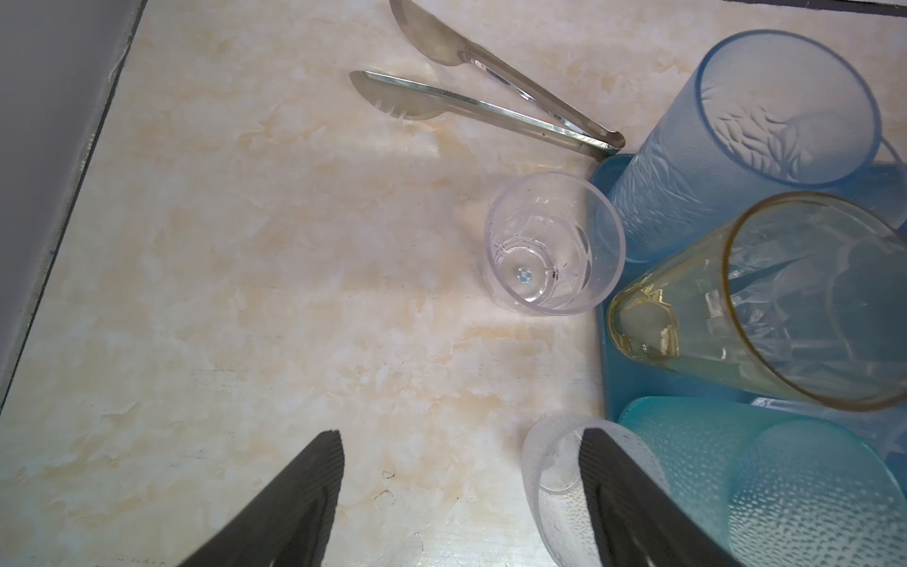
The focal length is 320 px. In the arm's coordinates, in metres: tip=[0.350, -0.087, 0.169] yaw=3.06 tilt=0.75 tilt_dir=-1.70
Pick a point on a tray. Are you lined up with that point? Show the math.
Tray: pixel (619, 382)
Spot straight below the gripper: (449, 400)
Error right in the picture ~ 0.132 m
Error up in the picture ~ 0.012 m
Picture right, in the arm's axes = (cos(yaw), sin(yaw)) = (cos(3.06), sin(3.06)) = (-0.997, 0.082)
Picture up, in the arm's axes = (-sin(yaw), cos(yaw)) = (-0.082, -0.997)
Move = error right * picture right + error up * picture up = 0.132 * (-0.997, 0.082) + 0.012 * (-0.082, -0.997) = (-0.133, -0.001) m
Target = tip + move = (0.350, -0.087) + (-0.133, -0.001) = (0.217, -0.088) m
Length of the move = sqrt((-0.133)**2 + (-0.001)**2) = 0.133 m
Lined up (within 0.02 m)? 0.133 >= 0.02, so no
